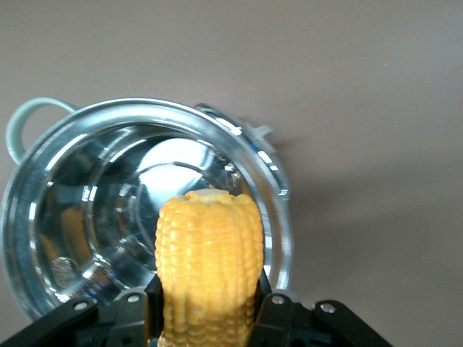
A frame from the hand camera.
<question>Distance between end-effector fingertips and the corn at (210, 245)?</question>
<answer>57mm</answer>
